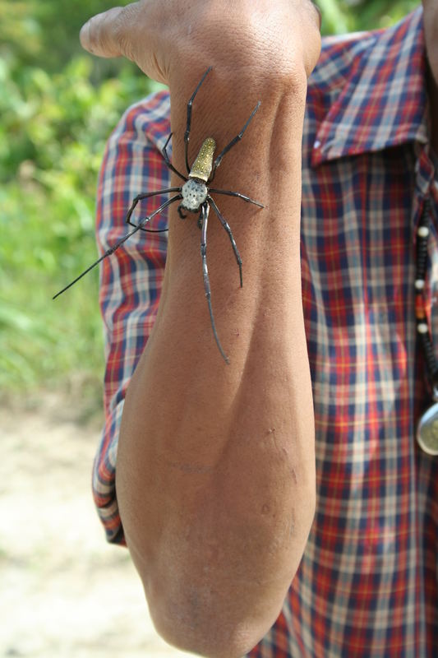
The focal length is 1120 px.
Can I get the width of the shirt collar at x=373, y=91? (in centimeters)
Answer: That'd be about 6.7 cm.
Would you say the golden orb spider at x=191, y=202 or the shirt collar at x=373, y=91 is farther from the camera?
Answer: The shirt collar is the farther one.
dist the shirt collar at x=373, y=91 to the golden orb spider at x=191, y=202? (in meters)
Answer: About 0.185 m apart.
